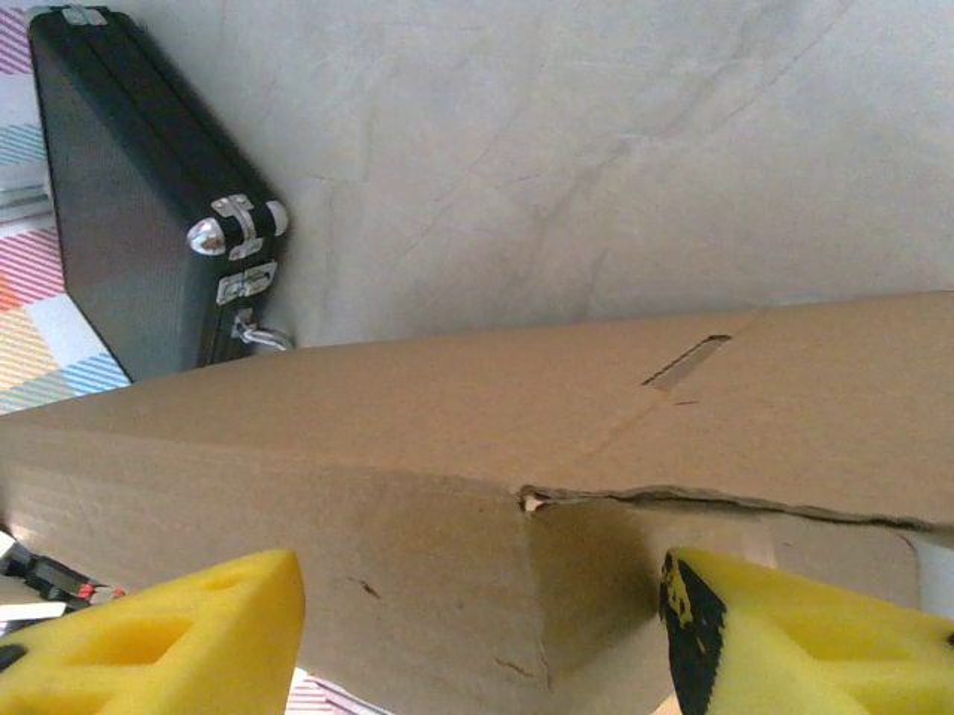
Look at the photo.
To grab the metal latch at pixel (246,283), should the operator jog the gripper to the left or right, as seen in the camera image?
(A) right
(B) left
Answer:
B
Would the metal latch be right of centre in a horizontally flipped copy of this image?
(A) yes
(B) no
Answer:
A
